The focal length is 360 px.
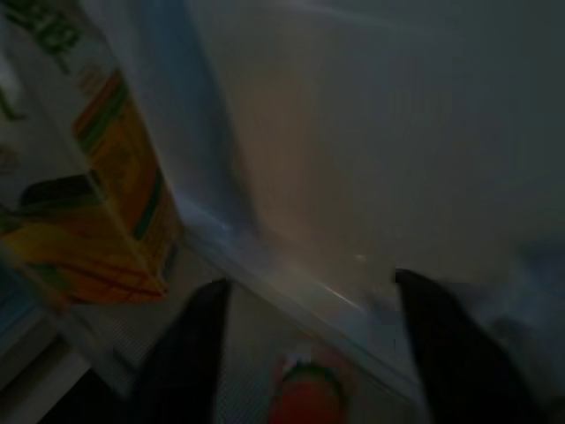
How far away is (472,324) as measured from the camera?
83mm

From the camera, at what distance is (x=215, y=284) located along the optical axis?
0.353 feet

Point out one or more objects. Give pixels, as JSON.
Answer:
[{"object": "carton", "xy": [96, 213]}, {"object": "orange-red cap", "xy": [301, 396]}]
